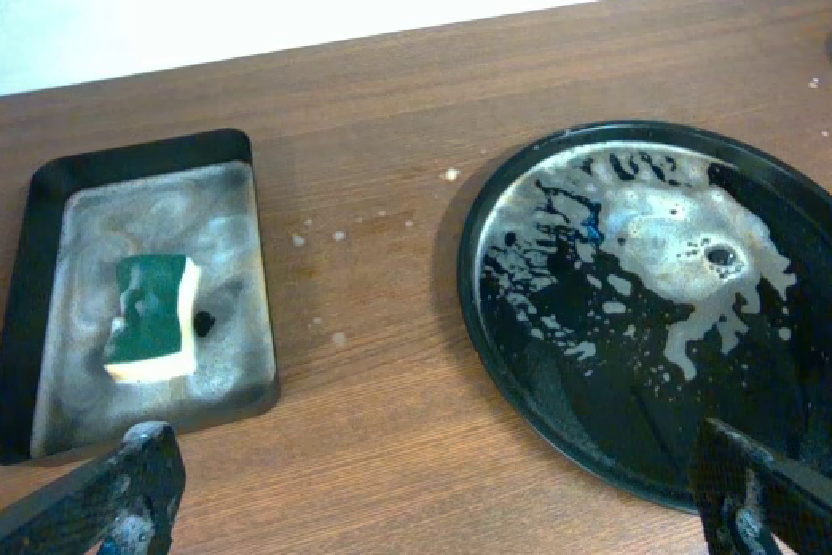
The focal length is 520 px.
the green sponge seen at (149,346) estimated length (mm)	95
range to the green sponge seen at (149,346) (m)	0.36
